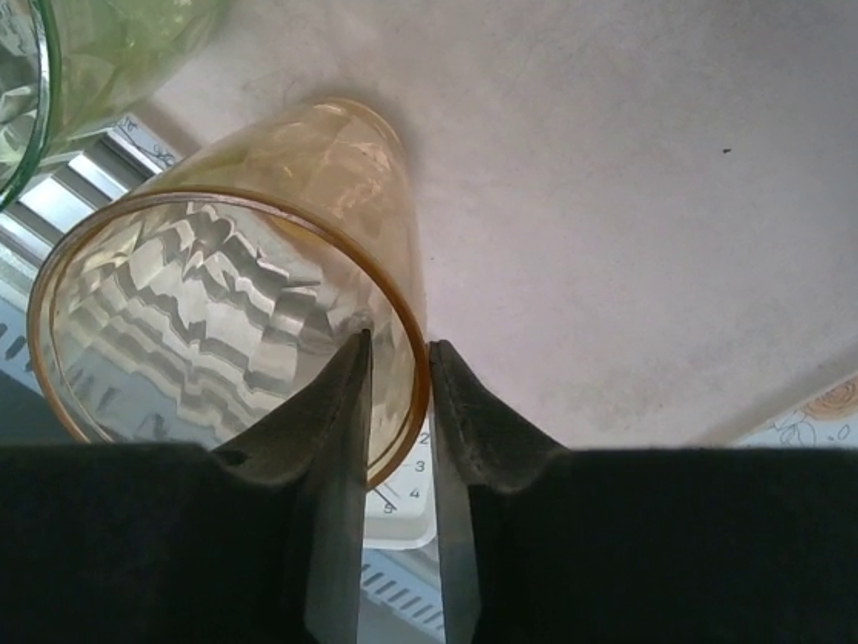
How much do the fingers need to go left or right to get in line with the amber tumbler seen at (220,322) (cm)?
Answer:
left 5.2 centimetres
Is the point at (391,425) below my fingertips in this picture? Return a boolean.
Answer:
true
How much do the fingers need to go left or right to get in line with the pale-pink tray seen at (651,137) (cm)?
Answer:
right 9.8 centimetres
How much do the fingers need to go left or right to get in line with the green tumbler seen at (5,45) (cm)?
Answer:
left 15.4 centimetres
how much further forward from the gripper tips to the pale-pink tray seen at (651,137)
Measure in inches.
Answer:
approx. 4.5 inches
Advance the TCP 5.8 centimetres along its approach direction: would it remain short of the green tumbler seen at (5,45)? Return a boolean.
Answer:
true
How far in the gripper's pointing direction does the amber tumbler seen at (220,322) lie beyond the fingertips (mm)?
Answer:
approx. 20 millimetres
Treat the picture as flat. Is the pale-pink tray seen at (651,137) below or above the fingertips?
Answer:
above
